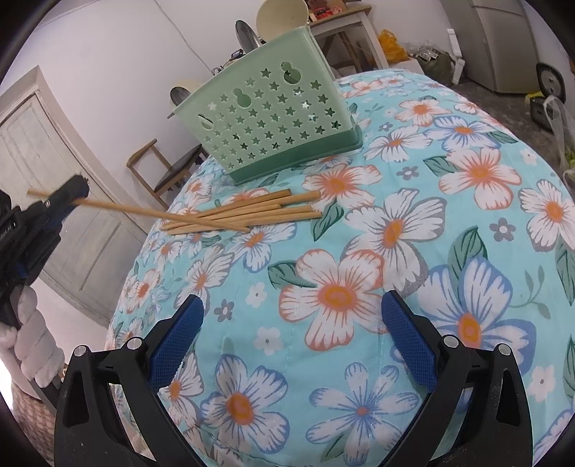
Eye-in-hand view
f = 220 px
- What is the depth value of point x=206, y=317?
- The camera is 150 millimetres from point x=206, y=317.
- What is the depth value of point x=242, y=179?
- The camera is 287 millimetres from point x=242, y=179.
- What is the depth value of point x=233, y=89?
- The camera is 184 millimetres from point x=233, y=89.
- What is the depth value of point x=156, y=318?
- The camera is 179 millimetres from point x=156, y=318.
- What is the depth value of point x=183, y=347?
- The camera is 84 millimetres from point x=183, y=347.
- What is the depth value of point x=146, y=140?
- The camera is 1310 millimetres from point x=146, y=140.
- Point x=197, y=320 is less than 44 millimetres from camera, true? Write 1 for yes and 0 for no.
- 0
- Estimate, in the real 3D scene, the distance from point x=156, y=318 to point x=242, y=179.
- ~203 millimetres
